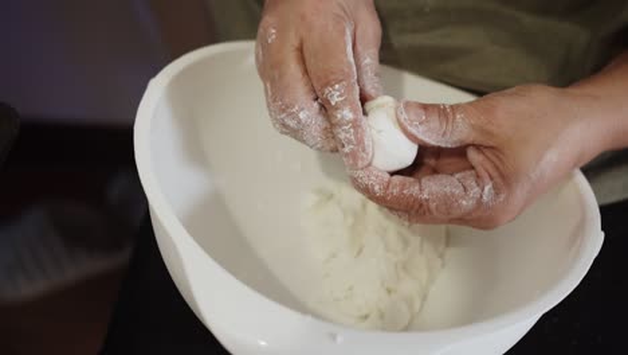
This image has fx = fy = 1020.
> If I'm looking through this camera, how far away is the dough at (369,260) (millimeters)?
758 mm
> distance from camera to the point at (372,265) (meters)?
0.755 m
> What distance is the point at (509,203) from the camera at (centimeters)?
67.5 cm
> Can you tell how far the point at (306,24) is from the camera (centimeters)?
69.3 cm
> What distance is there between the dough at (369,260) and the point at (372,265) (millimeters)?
5 mm
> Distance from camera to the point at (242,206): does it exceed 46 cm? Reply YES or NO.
YES
